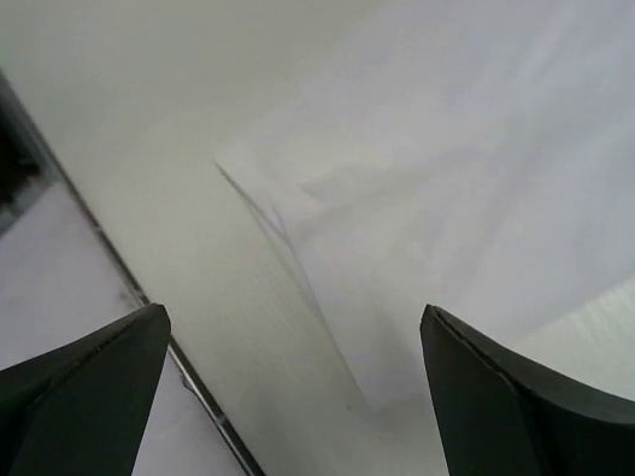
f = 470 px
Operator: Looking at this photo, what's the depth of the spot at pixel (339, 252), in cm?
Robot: 26.5 cm
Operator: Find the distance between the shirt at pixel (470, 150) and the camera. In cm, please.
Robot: 25.0 cm
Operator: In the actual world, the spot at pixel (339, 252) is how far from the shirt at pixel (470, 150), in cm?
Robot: 8.8 cm
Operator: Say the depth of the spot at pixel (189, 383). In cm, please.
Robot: 28.4 cm
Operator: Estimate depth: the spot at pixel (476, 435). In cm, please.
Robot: 10.0 cm
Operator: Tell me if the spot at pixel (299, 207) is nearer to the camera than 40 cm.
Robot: Yes
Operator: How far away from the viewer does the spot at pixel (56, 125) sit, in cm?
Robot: 31.7 cm
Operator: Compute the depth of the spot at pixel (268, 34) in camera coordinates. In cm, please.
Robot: 28.1 cm
